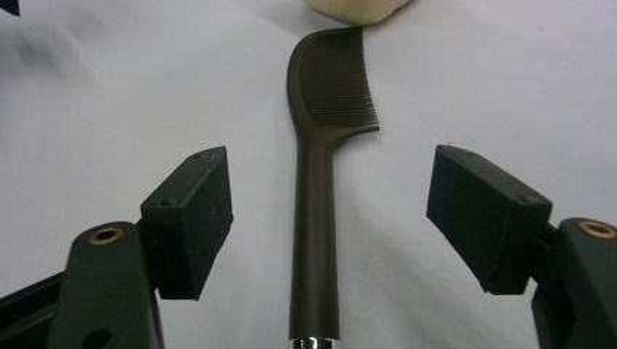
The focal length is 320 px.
Query: How far away does point (594, 181) sit from the point where this was shot?
A) 140 mm
B) 307 mm
C) 64 mm
Result: A)
Query: Which lies at the greater depth: point (121, 236) or point (281, 163)?
A) point (281, 163)
B) point (121, 236)
Result: A)
Query: Please tell me whether point (28, 226) or point (379, 332) is farther from the camera.
A) point (379, 332)
B) point (28, 226)
Result: B)
Query: How far from the camera would you say point (476, 64) is?
A) 731 mm
B) 468 mm
C) 299 mm
D) 191 mm
Result: D)
Query: Say the depth of point (517, 42).
A) 378 mm
B) 195 mm
Result: B)
